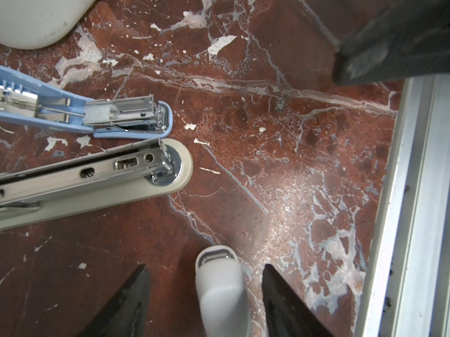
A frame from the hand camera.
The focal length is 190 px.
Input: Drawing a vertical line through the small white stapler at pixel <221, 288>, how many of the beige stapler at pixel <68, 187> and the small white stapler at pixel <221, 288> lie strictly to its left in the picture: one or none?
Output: one
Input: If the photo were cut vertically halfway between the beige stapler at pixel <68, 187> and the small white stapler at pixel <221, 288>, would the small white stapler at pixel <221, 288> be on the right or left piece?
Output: right
